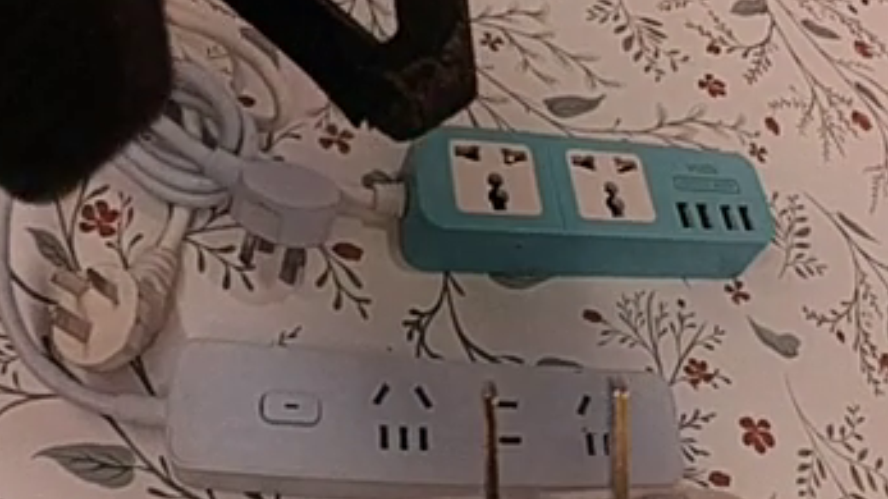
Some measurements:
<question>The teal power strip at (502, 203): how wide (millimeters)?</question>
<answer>56 millimeters</answer>
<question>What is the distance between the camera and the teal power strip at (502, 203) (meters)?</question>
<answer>0.329 meters</answer>
